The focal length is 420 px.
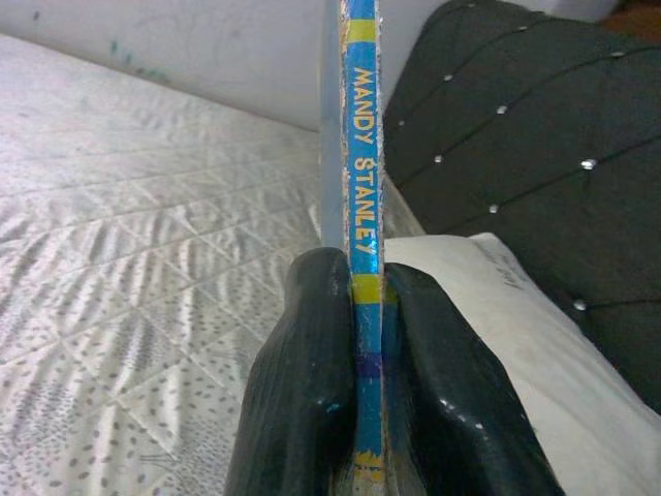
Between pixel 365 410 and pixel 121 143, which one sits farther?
pixel 121 143

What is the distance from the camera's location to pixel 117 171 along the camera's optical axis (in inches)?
31.43

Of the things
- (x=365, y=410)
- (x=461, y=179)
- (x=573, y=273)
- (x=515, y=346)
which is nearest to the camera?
(x=365, y=410)

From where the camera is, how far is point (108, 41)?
3.876ft

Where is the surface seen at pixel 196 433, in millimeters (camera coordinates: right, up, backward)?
(-151, -203, -457)

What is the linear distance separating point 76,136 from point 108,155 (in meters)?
0.083

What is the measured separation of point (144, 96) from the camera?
3.716 feet

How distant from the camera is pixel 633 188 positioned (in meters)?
0.657

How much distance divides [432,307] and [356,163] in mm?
34

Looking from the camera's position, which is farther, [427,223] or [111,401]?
[427,223]

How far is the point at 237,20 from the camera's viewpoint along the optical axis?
1.215 meters

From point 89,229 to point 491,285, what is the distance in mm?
620

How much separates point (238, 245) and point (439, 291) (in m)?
0.708

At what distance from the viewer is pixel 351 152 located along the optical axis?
9.0cm

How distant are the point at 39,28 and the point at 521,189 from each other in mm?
1296

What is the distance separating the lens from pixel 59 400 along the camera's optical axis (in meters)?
0.428

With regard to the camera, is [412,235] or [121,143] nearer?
[121,143]

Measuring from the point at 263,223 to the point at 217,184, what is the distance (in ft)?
0.492

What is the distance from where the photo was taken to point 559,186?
77.5 cm

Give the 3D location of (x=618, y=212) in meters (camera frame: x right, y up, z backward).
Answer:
(0.451, 0.056, -0.672)

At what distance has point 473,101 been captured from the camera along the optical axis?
1.022 meters

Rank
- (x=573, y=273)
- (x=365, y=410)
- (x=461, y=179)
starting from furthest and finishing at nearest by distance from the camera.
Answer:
(x=461, y=179) > (x=573, y=273) > (x=365, y=410)

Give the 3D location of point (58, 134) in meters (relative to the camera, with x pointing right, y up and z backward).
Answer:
(-0.545, 0.221, -0.824)
